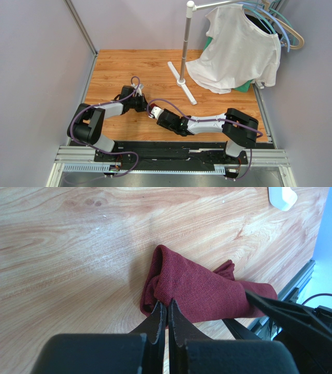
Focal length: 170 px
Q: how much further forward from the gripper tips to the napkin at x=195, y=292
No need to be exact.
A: ~16 millimetres
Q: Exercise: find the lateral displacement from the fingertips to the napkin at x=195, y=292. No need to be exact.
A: right: 27 millimetres
